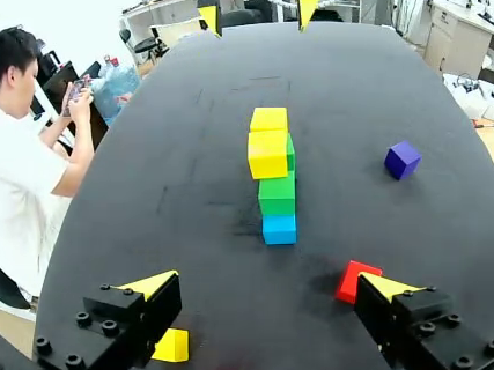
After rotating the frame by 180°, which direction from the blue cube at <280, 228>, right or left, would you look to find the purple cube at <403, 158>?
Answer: left
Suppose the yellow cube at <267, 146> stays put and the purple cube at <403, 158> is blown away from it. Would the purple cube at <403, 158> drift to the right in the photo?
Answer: yes
